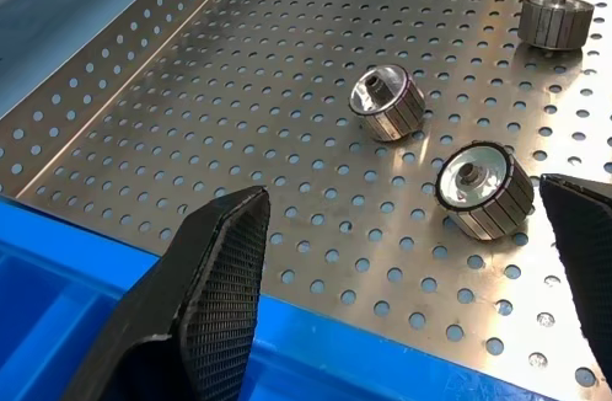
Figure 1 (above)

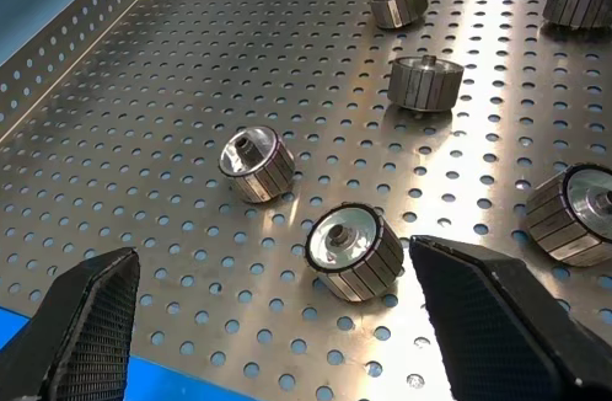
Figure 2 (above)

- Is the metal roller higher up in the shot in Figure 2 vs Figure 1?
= no
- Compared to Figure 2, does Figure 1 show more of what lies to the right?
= no
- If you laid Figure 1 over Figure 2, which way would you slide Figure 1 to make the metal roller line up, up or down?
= down
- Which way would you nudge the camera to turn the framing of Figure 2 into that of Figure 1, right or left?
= left
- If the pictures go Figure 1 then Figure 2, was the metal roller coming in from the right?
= yes
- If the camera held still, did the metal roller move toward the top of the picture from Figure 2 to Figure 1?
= yes
